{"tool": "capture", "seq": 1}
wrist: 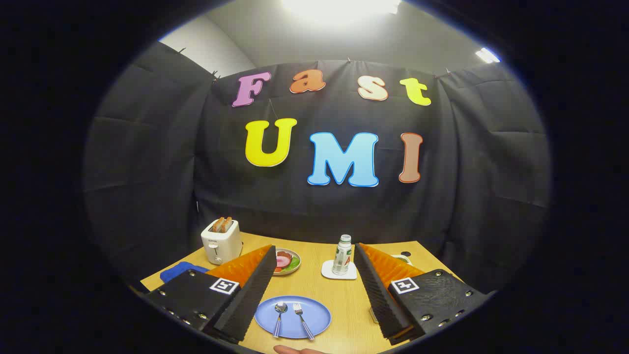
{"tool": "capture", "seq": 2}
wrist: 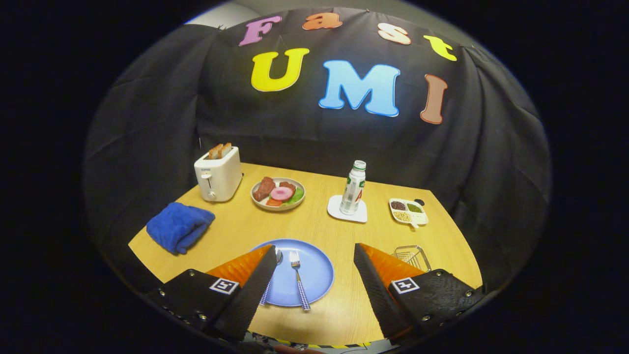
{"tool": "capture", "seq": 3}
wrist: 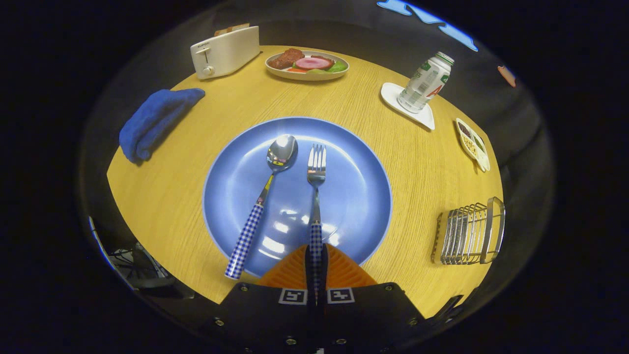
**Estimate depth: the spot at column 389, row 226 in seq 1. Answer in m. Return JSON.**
{"estimate_m": 0.783}

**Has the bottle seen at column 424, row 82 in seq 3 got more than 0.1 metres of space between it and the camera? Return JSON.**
{"estimate": true}

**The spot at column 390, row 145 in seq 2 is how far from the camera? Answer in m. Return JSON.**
{"estimate_m": 0.664}

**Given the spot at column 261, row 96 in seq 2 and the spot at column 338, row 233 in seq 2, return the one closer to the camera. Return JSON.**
{"estimate": "spot at column 338, row 233 in seq 2"}

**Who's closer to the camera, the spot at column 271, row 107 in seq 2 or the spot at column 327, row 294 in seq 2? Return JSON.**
{"estimate": "spot at column 327, row 294 in seq 2"}

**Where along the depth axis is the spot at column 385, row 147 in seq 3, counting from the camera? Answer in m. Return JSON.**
{"estimate_m": 0.232}

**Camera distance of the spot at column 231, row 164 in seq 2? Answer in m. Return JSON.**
{"estimate_m": 0.516}

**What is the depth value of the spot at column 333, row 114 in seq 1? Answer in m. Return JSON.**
{"estimate_m": 0.775}

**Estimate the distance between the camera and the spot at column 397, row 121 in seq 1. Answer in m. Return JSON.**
{"estimate_m": 0.729}

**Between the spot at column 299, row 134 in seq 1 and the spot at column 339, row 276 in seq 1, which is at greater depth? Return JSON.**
{"estimate": "spot at column 299, row 134 in seq 1"}

